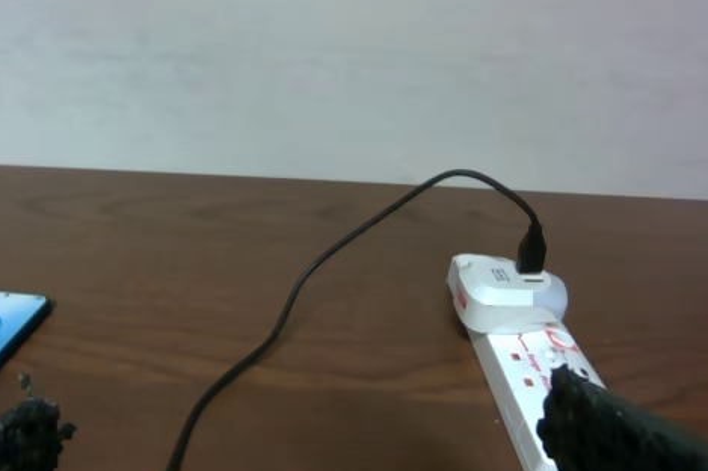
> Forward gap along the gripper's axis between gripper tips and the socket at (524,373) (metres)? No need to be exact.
0.17 metres.
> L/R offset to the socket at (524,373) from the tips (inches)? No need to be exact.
Right 6 inches.
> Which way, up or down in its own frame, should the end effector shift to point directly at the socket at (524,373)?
Down.
